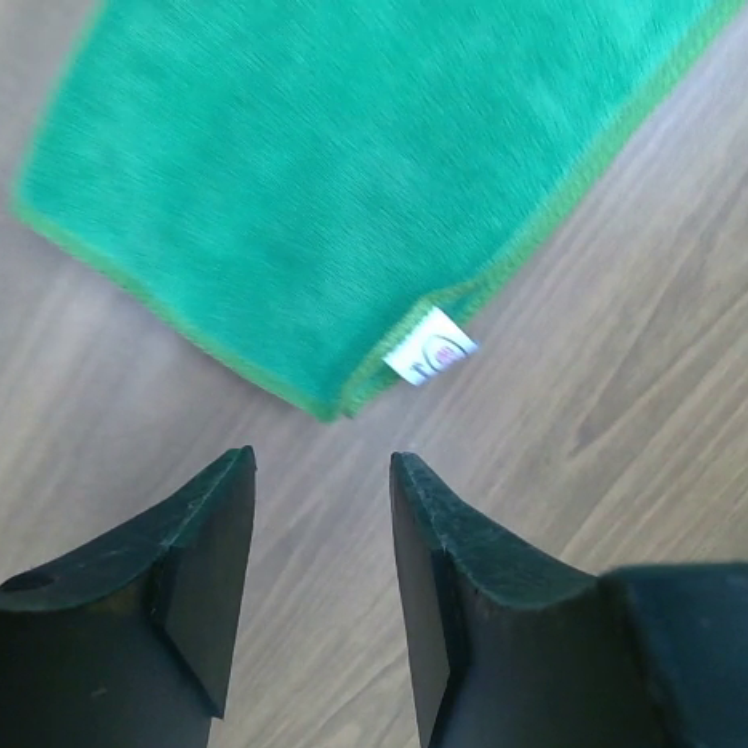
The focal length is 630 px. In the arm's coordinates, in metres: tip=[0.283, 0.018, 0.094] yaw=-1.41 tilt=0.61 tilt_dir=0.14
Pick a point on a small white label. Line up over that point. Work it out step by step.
Small white label: pixel (434, 343)
Where the gripper would land: (325, 380)
Gap right in the picture ~ 0.036 m
Gap up in the picture ~ 0.015 m
Picture right, in the arm's axes = (cos(yaw), sin(yaw)) = (cos(-1.41), sin(-1.41)) = (0.160, -0.987)
Picture up, in the arm's axes = (-sin(yaw), cos(yaw)) = (0.987, 0.160)
Move = gap right * picture right + gap up * picture up = 0.036 * (0.160, -0.987) + 0.015 * (0.987, 0.160) = (0.021, -0.033) m
Target = tip + move = (0.283, 0.018) + (0.021, -0.033) = (0.304, -0.015) m
Length of the move = sqrt(0.021**2 + (-0.033)**2) = 0.039 m
Lined up before the move (within 0.02 m)? 0.039 >= 0.02, so no
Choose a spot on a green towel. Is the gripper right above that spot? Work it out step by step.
Green towel: pixel (300, 175)
Where the gripper would land: (325, 380)
Gap right in the picture ~ -0.007 m
Gap up in the picture ~ 0.069 m
Picture right, in the arm's axes = (cos(yaw), sin(yaw)) = (cos(-1.41), sin(-1.41)) = (0.160, -0.987)
Picture up, in the arm's axes = (-sin(yaw), cos(yaw)) = (0.987, 0.160)
Move = gap right * picture right + gap up * picture up = -0.007 * (0.160, -0.987) + 0.069 * (0.987, 0.160) = (0.067, 0.018) m
Target = tip + move = (0.283, 0.018) + (0.067, 0.018) = (0.350, 0.036) m
Length of the move = sqrt(0.067**2 + 0.018**2) = 0.069 m
Lined up (within 0.02 m)? 0.069 >= 0.02, so no
